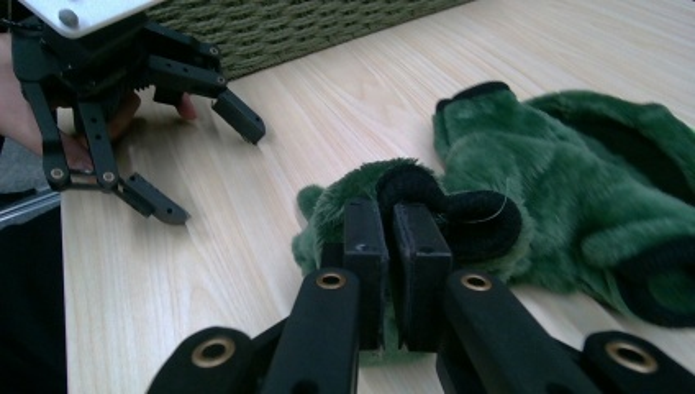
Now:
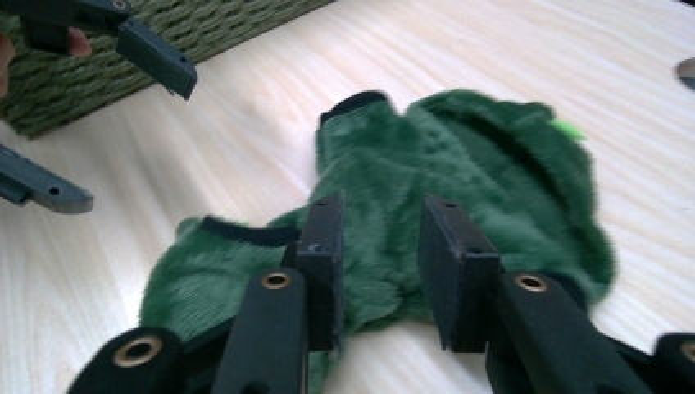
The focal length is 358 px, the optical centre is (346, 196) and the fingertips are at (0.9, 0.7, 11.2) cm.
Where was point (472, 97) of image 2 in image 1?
[587, 96]
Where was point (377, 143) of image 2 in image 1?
[505, 126]
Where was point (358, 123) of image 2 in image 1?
[484, 108]
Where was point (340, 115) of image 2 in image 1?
[464, 101]
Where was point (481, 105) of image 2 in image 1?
[596, 104]
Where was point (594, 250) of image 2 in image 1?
out of view
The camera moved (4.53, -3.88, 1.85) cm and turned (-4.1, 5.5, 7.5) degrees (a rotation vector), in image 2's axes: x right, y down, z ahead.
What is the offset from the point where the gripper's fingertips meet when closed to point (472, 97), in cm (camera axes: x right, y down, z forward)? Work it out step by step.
Match in image 1: (587, 96)
Lens distortion: small
Corrected for the turn = (587, 96) rotated by (4.1, -5.5, -7.5) degrees = (529, 46)
Parallax in x = 529 - 472 = 57 px
Pixels from centre = 529 - 346 = 183 px
Depth = (focal length * move right - pixels from centre * move ahead) / parallax = (358 * 4.53 - 183 * 1.85) / 57 = (1621.74 - 338.55) / 57 = 1283.19 / 57 = 22.5 cm
Right of the camera = (x - centre x) * depth / focal length = (472 - 346) * 22.5 / 358 = 7.9 cm
Down from the camera = (y - centre y) * depth / focal length = (97 - 196) * 22.5 / 358 = -6.2 cm
Offset = (right, down, depth) - fingertips = (7.9, -6.2, 22.5) - (0.9, 0.7, 11.2) = (7.0, -6.9, 11.3) cm
Between the fingers? no
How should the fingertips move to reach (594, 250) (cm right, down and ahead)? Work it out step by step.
Match in image 1: out of view, so can't triangulate
Depth by eye ≈ 18.3 cm
Right of the camera = (x - centre x) * depth / focal length = (594 - 346) * 18.3 / 358 = 12.7 cm
Down from the camera = (y - centre y) * depth / focal length = (250 - 196) * 18.3 / 358 = 2.8 cm
Offset = (right, down, depth) - fingertips = (12.7, 2.8, 18.3) - (0.9, 0.7, 11.2) = (11.8, 2.1, 7.1) cm
Between the fingers? no
